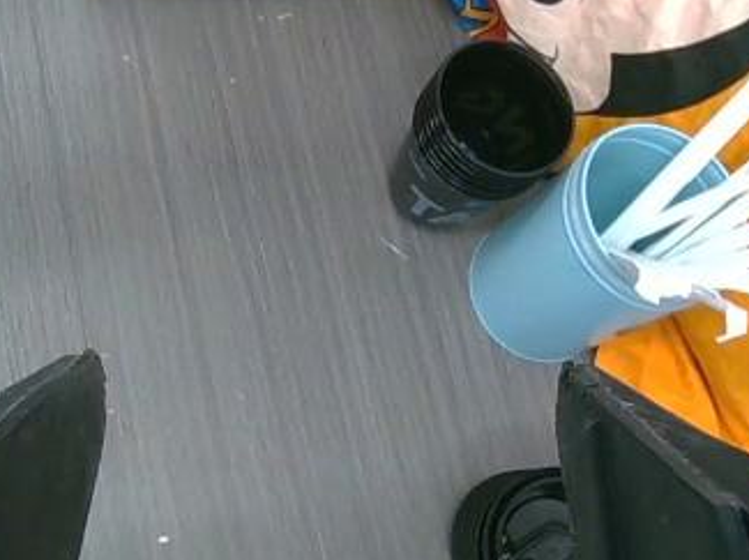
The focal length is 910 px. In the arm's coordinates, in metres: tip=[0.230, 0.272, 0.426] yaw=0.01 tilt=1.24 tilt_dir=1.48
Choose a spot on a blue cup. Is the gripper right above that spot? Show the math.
Blue cup: pixel (549, 296)
Where the gripper would land: (138, 537)
Gap right in the picture: about 0.222 m
Gap up in the picture: about 0.140 m
Picture right, in the arm's axes = (cos(yaw), sin(yaw)) = (cos(0.01), sin(0.01)) = (1.000, 0.010)
Picture up, in the arm's axes = (-sin(yaw), cos(yaw)) = (-0.010, 1.000)
Move = gap right * picture right + gap up * picture up = 0.222 * (1.000, 0.010) + 0.140 * (-0.010, 1.000) = (0.221, 0.142) m
Target = tip + move = (0.230, 0.272) + (0.221, 0.142) = (0.451, 0.414) m
Distance to move = sqrt(0.221^2 + 0.142^2) = 0.263 m
Lined up (within 0.02 m)? 0.263 >= 0.02, so no
